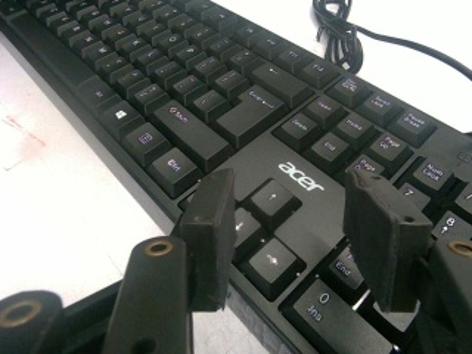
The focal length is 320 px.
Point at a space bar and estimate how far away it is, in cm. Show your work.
Position in the image: (65, 65)
Opposite edges: (40, 59), (58, 42)
Span in pixels = sqrt((58 - 40)**2 + (59 - 42)**2) = 25 px
True span ~ 1.6 cm
Distance = focal length * true span / span in pixels = 320 * 1.6 / 25 = 20.5 cm
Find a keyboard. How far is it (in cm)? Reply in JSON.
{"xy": [201, 96], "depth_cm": 17.5}
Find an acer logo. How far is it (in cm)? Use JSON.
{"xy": [307, 182], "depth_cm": 14.2}
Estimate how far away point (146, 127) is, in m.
0.16
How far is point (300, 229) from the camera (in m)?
0.13
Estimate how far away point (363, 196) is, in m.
0.08
